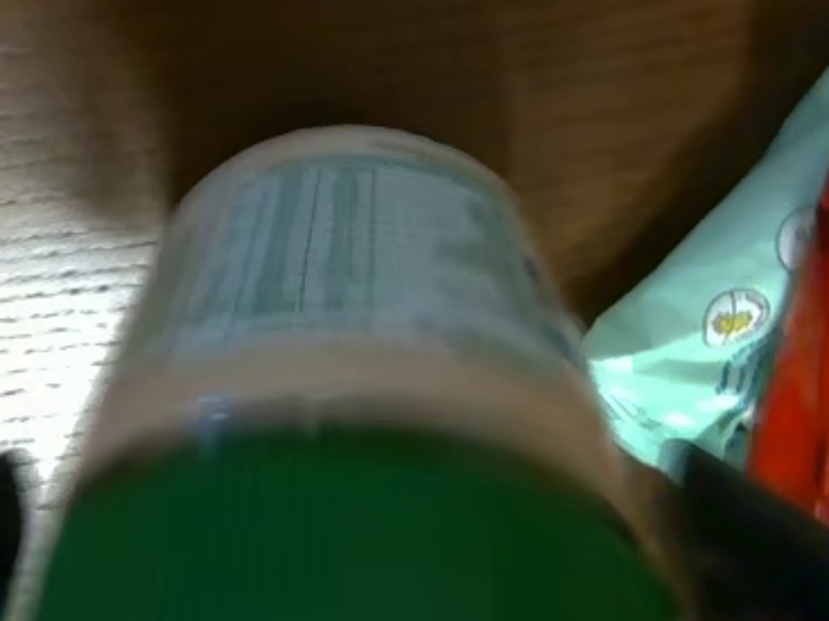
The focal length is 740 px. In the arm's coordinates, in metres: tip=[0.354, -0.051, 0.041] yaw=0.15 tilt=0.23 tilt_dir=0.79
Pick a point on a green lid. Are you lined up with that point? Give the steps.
Green lid: at (281, 540)
Spot straight below the gripper: (288, 346)
Offset right in the image ~ -0.010 m
Offset up in the image ~ 0.023 m, after correcting for the viewing angle (in raw pixels, the point is below the landing spot)
Image right, in the arm's axes = (cos(yaw), sin(yaw)) = (cos(0.15), sin(0.15)) = (0.989, 0.149)
Image up, in the arm's axes = (-sin(yaw), cos(yaw)) = (-0.149, 0.989)
Move = offset right * image right + offset up * image up = -0.010 * (0.989, 0.149) + 0.023 * (-0.149, 0.989) = (-0.013, 0.021) m
Goal = tip + move = (0.354, -0.051) + (-0.013, 0.021) = (0.341, -0.030) m
Distance to move = sqrt((-0.013)**2 + 0.021**2) = 0.025 m
Lined up (within 0.02 m)? 0.025 >= 0.02, so no
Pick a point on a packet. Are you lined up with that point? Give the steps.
Packet: at (827, 450)
Spot straight below the gripper: (288, 346)
Offset right in the image ~ 0.089 m
Offset up in the image ~ -0.008 m
Image right, in the arm's axes = (cos(yaw), sin(yaw)) = (cos(0.15), sin(0.15)) = (0.989, 0.149)
Image up, in the arm's axes = (-sin(yaw), cos(yaw)) = (-0.149, 0.989)
Move = offset right * image right + offset up * image up = 0.089 * (0.989, 0.149) + (-0.008) * (-0.149, 0.989) = (0.089, 0.005) m
Goal = tip + move = (0.354, -0.051) + (0.089, 0.005) = (0.443, -0.046) m
Distance to move = sqrt(0.089**2 + 0.005**2) = 0.089 m
Lined up (within 0.02 m)? 0.089 >= 0.02, so no
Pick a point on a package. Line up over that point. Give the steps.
Package: at (683, 339)
Spot straight below the gripper: (288, 346)
Offset right in the image ~ 0.071 m
Offset up in the image ~ 0.006 m
Image right, in the arm's axes = (cos(yaw), sin(yaw)) = (cos(0.15), sin(0.15)) = (0.989, 0.149)
Image up, in the arm's axes = (-sin(yaw), cos(yaw)) = (-0.149, 0.989)
Move = offset right * image right + offset up * image up = 0.071 * (0.989, 0.149) + 0.006 * (-0.149, 0.989) = (0.069, 0.017) m
Goal = tip + move = (0.354, -0.051) + (0.069, 0.017) = (0.423, -0.034) m
Distance to move = sqrt(0.069**2 + 0.017**2) = 0.071 m
Already lined up (within 0.02 m)? 0.071 >= 0.02, so no
